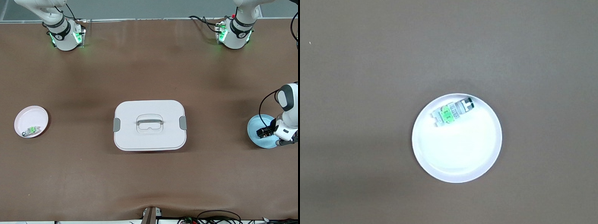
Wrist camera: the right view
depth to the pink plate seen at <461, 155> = 618 millimeters
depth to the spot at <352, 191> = 602 millimeters
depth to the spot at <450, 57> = 610 millimeters
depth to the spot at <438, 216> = 622 millimeters
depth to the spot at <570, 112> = 639 millimeters
